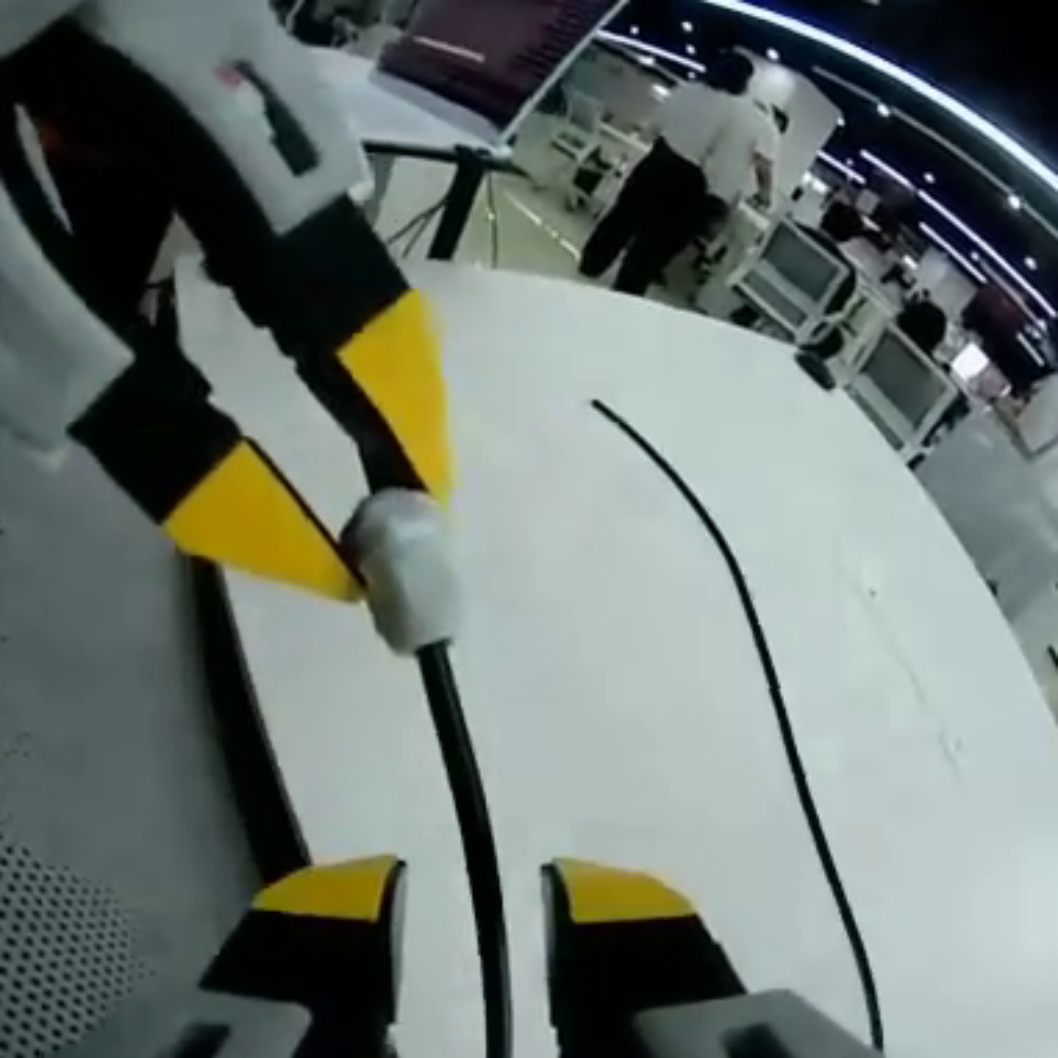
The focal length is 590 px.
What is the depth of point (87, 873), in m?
0.172
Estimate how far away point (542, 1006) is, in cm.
20.8
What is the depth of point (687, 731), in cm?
32.4
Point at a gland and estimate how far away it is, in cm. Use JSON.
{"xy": [406, 573], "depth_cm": 10.5}
